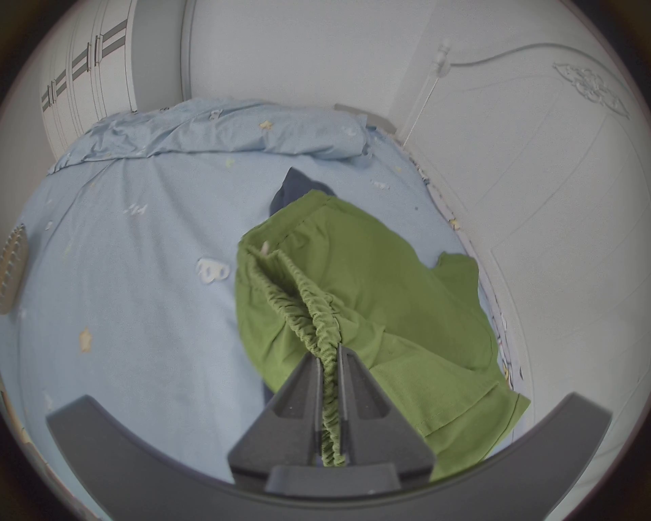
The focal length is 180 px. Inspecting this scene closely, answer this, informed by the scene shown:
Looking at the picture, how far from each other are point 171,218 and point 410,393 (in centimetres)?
41.2

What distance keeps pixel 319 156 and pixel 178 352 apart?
480mm

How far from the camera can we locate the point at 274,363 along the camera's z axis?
136 mm

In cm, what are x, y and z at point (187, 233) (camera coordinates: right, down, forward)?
(-20.8, -4.2, 22.4)

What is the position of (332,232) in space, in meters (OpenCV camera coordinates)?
(0.010, -0.037, 0.231)

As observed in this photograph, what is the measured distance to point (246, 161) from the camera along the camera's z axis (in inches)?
13.90

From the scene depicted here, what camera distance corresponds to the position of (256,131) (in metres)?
0.359

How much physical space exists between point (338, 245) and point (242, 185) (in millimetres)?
229

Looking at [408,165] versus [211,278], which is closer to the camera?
[211,278]

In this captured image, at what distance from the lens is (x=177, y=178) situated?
0.280 m

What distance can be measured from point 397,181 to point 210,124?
542 mm

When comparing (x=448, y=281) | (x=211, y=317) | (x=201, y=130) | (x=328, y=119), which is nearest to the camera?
(x=211, y=317)

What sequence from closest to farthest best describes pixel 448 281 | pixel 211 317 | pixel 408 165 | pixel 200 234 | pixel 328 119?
1. pixel 211 317
2. pixel 200 234
3. pixel 448 281
4. pixel 328 119
5. pixel 408 165

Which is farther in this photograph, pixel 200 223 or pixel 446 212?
pixel 446 212

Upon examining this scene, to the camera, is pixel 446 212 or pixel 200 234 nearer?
pixel 200 234

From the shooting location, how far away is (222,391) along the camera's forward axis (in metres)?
0.141

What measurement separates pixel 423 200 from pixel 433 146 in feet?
1.010

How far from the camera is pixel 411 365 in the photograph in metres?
0.161

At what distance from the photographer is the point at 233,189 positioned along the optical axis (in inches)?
11.57

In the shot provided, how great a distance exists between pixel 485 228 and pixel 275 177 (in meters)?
0.512

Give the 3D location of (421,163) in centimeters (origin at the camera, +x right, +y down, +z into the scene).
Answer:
(39.2, -39.4, 59.9)

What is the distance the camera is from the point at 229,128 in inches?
13.78

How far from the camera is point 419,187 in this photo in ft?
1.547
